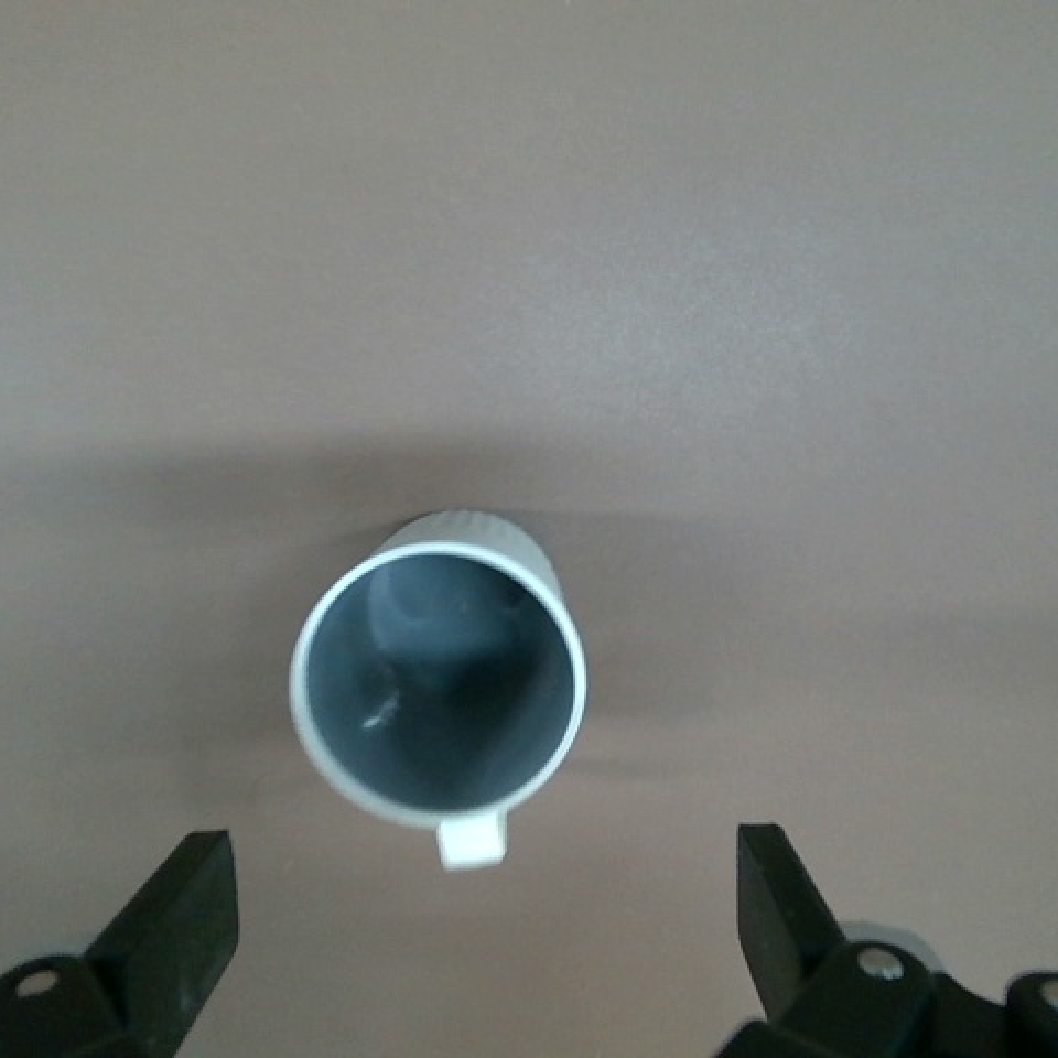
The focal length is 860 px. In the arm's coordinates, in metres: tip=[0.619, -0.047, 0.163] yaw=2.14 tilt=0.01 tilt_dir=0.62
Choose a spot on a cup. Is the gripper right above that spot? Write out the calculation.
Cup: pixel (437, 682)
Spot straight below the gripper: (510, 632)
Error right in the image: about -0.029 m
Error up in the image: about -0.019 m
Image right, in the arm's axes = (cos(yaw), sin(yaw)) = (cos(2.14), sin(2.14)) = (-0.539, 0.842)
Image up, in the arm's axes = (-sin(yaw), cos(yaw)) = (-0.842, -0.539)
Move = error right * image right + error up * image up = -0.029 * (-0.539, 0.842) + (-0.019) * (-0.842, -0.539) = (0.032, -0.014) m
Goal = tip + move = (0.619, -0.047) + (0.032, -0.014) = (0.651, -0.061) m
Distance to move = sqrt(0.032^2 + (-0.014)^2) = 0.035 m
Lined up (within 0.02 m)? 0.035 >= 0.02, so no
